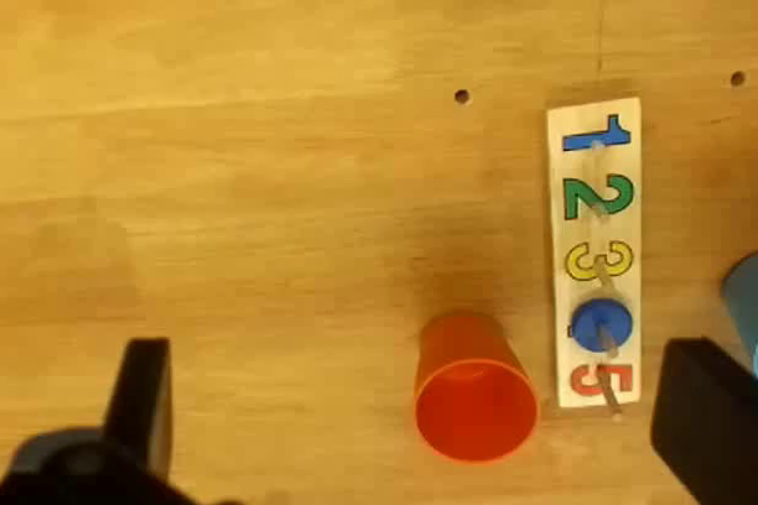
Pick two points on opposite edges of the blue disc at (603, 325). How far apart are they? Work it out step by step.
Actual size ≈ 3.8 cm
Opposite edges: (570, 325), (632, 325)
Size in the image = 632 − 570 = 62 px
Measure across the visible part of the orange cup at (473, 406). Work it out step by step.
Actual size ≈ 9.7 cm
Opposite edges: (431, 321), (499, 456)
Size in the image = √((499 − 431)² + (456 − 321)²) = 151 px
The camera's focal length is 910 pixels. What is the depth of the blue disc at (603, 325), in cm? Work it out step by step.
Depth = focal length × actual size ÷ size in the image = 910 × 3.8 ÷ 62 = 55.8 cm
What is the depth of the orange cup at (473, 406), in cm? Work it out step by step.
Depth = focal length × actual size ÷ size in the image = 910 × 9.7 ÷ 151 = 58.5 cm
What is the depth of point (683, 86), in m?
0.54
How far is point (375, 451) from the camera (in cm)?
67.0
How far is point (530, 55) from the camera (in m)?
0.54
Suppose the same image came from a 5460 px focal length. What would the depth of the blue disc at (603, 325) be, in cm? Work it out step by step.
Depth = focal length × actual size ÷ size in the image = 5460 × 3.8 ÷ 62 = 334.6 cm
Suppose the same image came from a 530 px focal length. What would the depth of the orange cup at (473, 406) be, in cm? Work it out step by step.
Depth = focal length × actual size ÷ size in the image = 530 × 9.7 ÷ 151 = 34.0 cm
